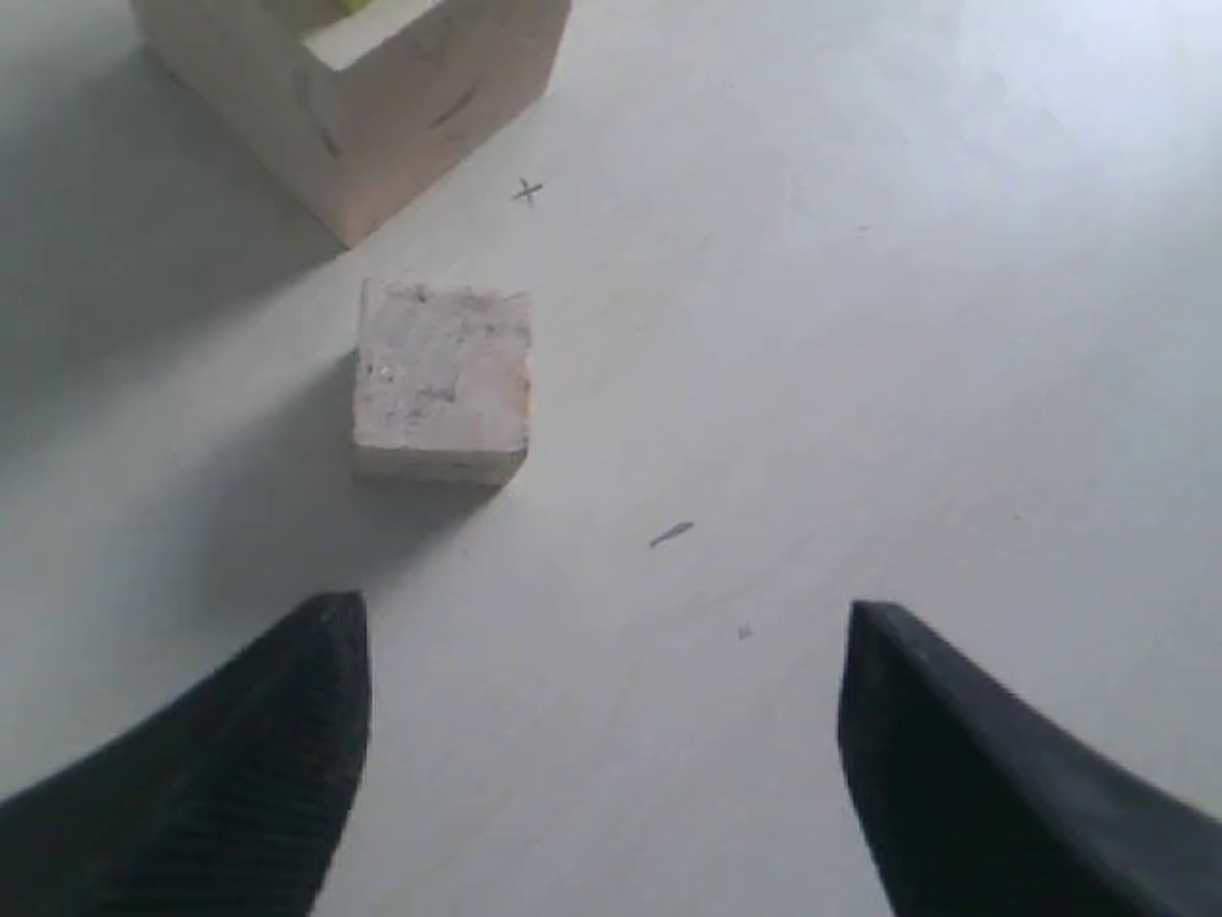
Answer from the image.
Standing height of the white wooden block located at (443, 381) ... 1.6 in
